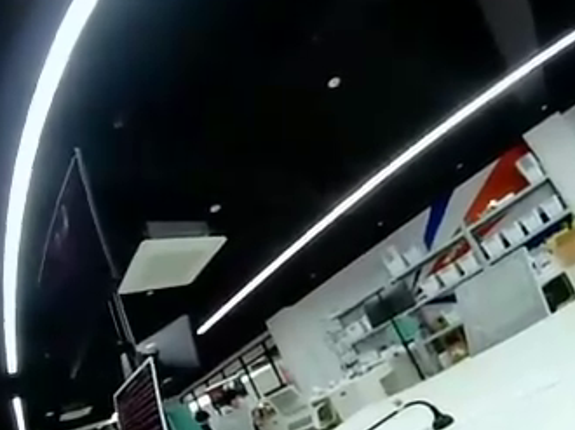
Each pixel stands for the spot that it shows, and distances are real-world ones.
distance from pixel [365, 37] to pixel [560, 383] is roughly 2.79 metres
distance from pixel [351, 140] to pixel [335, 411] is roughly 2.74 metres
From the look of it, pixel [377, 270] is 5.43 metres from the camera.
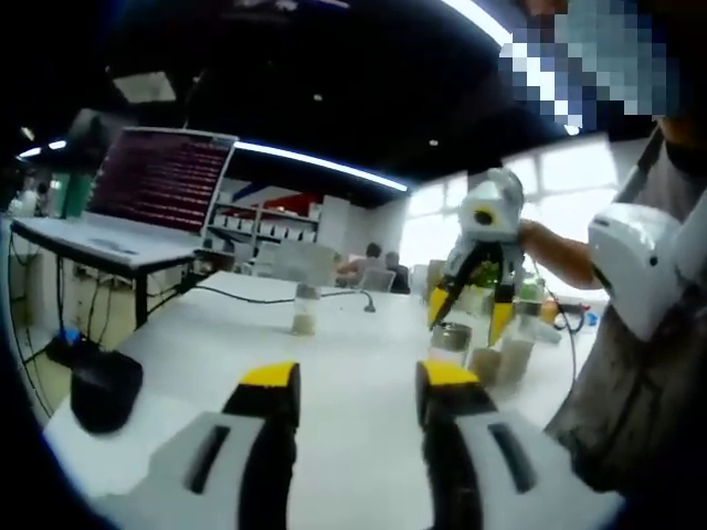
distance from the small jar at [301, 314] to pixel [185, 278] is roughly 3.93 metres
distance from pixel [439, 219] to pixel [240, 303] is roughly 3.81 metres
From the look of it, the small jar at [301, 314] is 0.41 metres from the camera.
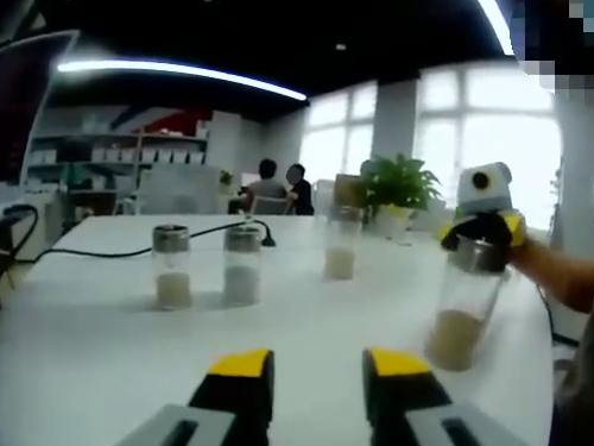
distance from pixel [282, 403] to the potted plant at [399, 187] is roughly 1.04 metres
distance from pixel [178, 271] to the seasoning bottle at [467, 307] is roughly 0.29 metres
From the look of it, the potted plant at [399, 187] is 1.02 metres from the camera.
